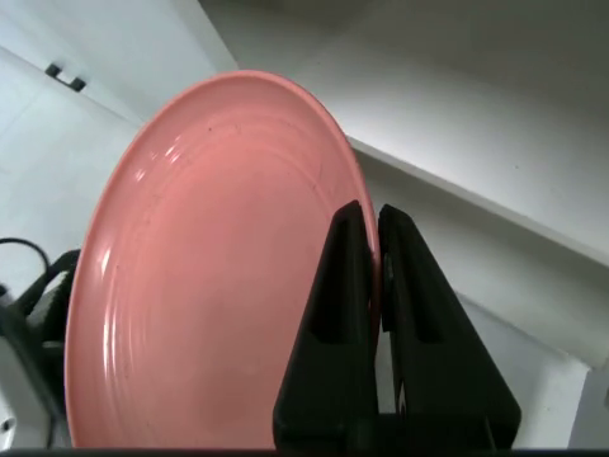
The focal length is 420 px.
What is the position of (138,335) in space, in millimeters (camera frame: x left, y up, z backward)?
(73, -48, -189)

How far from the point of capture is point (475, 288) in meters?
0.481

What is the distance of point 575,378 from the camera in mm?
512

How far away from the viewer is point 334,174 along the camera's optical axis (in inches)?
5.20

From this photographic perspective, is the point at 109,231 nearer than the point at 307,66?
Yes

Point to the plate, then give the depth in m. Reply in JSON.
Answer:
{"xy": [204, 279], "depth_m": 0.177}

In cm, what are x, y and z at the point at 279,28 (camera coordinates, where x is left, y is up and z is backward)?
(2.0, 16.8, -34.5)

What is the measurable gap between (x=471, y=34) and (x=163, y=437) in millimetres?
306

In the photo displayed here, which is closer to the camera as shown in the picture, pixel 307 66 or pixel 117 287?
pixel 117 287

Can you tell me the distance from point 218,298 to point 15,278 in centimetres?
101.0

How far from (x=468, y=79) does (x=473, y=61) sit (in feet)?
0.048

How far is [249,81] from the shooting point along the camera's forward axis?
0.512ft

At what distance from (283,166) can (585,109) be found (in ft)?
0.683

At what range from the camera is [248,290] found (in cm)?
16.2

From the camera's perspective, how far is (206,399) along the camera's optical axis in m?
0.164

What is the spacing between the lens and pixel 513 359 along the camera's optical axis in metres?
0.544

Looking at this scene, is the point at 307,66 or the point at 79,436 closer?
the point at 79,436

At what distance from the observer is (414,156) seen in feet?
0.881
